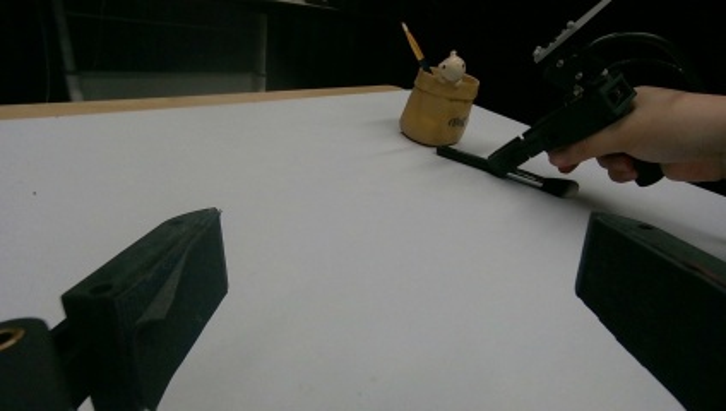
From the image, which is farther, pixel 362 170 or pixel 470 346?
pixel 362 170

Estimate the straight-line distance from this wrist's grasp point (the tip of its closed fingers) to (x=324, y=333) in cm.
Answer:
9.6

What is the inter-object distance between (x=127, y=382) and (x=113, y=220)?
0.208 m

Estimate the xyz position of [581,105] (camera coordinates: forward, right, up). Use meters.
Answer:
(0.321, 0.189, 0.088)

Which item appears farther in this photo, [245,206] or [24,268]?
[245,206]

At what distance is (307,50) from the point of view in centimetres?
204.3

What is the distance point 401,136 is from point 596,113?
212 mm

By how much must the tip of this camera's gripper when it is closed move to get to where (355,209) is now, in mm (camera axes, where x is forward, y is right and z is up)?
(180, -16, 5)

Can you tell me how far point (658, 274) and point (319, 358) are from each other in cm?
14.1

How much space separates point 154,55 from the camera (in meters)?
1.523

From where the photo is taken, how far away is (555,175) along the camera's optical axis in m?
0.441

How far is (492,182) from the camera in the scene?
0.394 meters

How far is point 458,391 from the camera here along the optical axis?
172 mm

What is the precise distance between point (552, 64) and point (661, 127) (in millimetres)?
102

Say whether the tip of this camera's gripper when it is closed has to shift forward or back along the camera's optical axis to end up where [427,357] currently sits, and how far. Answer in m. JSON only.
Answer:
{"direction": "forward", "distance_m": 0.071}

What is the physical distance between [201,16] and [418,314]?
1.775 meters

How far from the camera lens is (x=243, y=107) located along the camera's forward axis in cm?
45.3

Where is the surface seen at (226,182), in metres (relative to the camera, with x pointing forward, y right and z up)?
(0.293, -0.108, 0.019)

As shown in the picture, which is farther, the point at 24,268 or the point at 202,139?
the point at 202,139

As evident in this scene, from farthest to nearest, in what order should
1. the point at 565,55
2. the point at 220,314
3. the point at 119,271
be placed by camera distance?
1. the point at 565,55
2. the point at 220,314
3. the point at 119,271

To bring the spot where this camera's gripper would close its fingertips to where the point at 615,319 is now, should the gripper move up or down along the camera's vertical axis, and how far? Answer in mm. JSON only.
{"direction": "down", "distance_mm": 17}

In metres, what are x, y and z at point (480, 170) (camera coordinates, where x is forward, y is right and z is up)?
(0.415, 0.130, 0.040)

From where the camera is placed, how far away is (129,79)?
1.491 m

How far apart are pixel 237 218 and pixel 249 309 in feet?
0.274

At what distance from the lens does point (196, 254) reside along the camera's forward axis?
0.077 metres

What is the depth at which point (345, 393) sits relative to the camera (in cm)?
16.1

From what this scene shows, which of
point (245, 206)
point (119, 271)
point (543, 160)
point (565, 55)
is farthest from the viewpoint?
point (543, 160)
